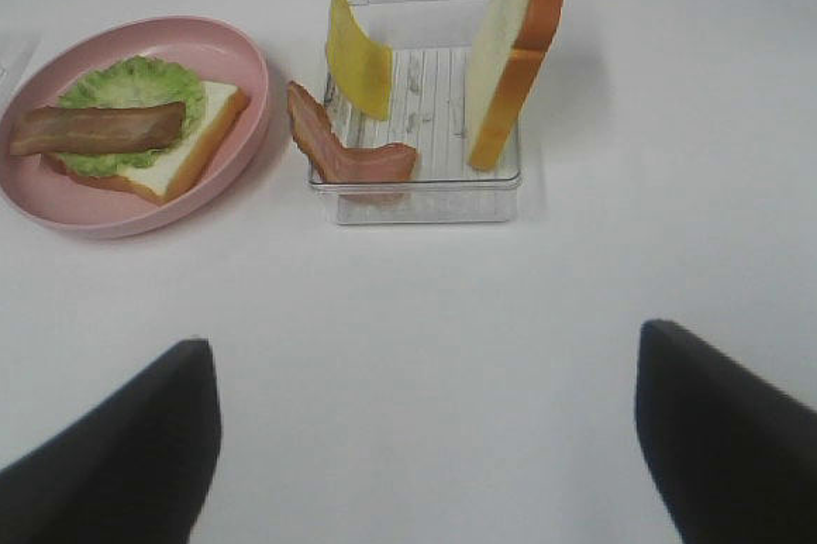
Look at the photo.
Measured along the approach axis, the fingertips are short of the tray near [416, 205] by 314 mm.
